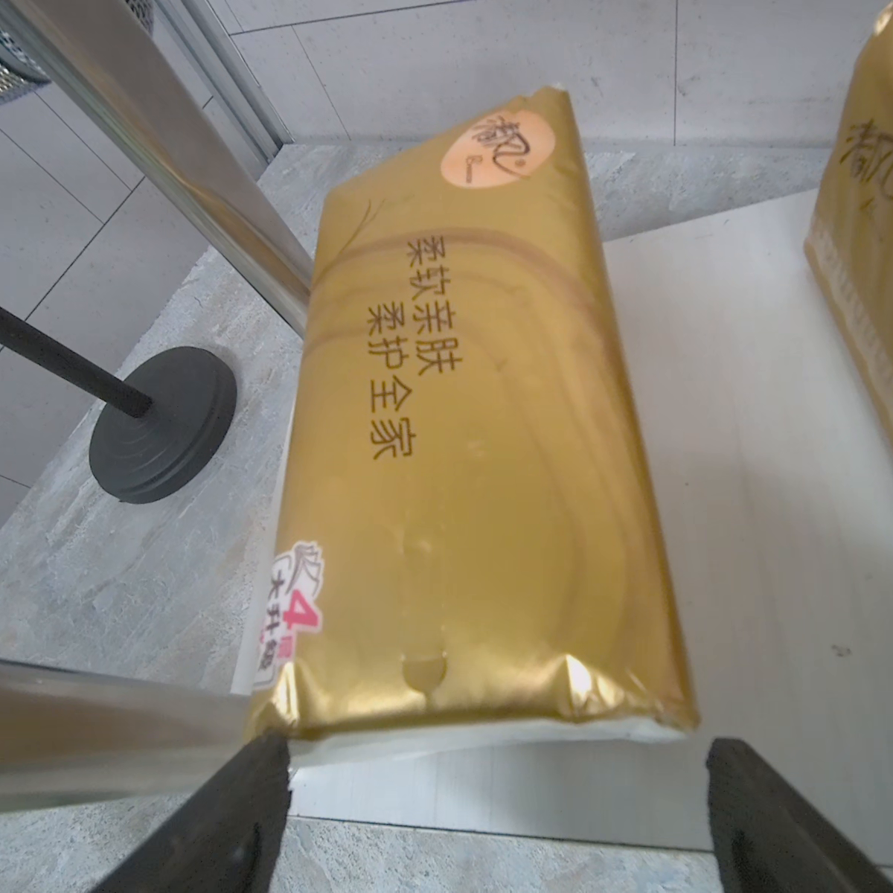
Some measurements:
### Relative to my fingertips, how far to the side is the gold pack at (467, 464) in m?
0.006 to the left

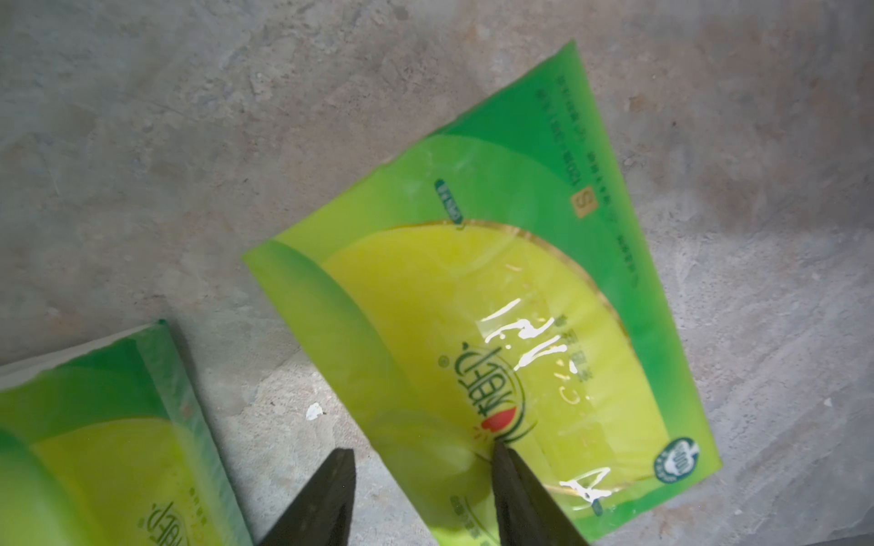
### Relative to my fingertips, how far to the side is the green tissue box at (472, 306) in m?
0.012 to the right

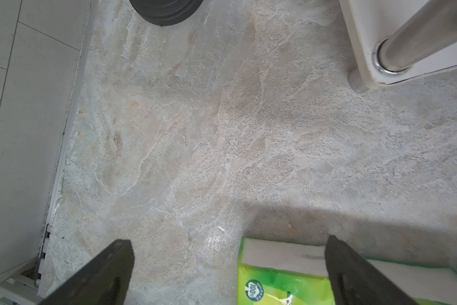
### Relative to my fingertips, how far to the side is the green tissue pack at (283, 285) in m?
0.043 to the right

